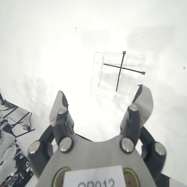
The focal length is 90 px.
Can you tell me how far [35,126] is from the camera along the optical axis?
7.491 feet

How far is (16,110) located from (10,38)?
2.877 metres

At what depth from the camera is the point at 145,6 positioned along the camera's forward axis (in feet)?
0.407

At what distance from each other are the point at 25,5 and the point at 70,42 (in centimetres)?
18.7

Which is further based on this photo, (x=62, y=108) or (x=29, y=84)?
(x=29, y=84)

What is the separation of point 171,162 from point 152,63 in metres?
0.260

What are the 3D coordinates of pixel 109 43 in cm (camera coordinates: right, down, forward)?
(3.8, -11.2, 17.1)

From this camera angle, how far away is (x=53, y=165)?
5.3cm

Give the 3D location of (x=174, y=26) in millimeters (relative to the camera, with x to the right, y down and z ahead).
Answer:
(135, -113, 118)

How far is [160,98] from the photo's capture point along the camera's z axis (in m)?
0.165

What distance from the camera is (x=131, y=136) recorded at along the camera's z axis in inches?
2.44

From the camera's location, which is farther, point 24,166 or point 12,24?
point 24,166

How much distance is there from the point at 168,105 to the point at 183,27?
5.62 inches

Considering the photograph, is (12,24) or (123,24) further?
(12,24)

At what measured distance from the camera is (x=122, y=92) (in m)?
0.198

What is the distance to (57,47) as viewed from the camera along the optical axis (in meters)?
0.236

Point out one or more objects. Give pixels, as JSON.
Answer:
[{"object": "clear plastic box", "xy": [95, 74]}]

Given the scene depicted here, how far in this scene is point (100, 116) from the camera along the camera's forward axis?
255 mm
